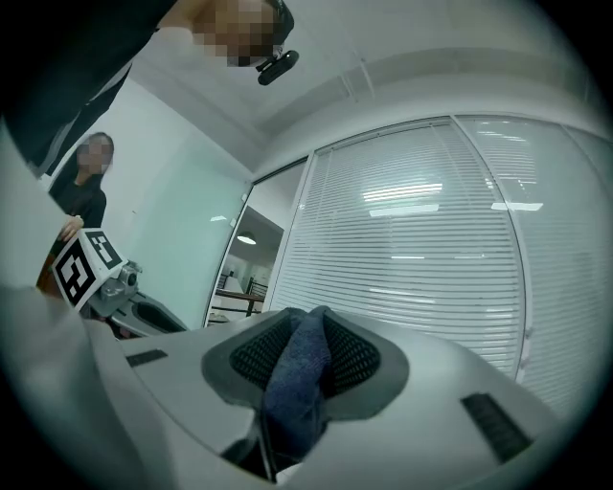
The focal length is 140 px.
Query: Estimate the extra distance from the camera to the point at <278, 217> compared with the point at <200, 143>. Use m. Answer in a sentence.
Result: The distance from the camera to the point at <278, 217> exceeds that to the point at <200, 143> by 1.16m.
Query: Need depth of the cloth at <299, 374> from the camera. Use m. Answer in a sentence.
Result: The cloth at <299, 374> sits 0.07m from the camera.
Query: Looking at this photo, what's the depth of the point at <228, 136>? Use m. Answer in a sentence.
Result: The camera is separated from the point at <228, 136> by 1.52m.
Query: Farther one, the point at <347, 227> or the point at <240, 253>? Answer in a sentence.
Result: Measured from the camera, the farther of the point at <347, 227> and the point at <240, 253> is the point at <240, 253>.
